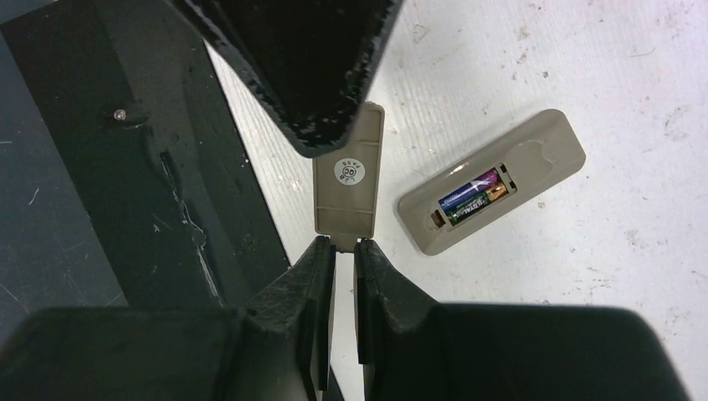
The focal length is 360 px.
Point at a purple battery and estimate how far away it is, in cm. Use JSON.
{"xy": [482, 183], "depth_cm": 24.8}
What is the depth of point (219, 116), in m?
0.265
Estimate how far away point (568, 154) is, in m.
0.245
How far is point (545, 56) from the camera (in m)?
0.255
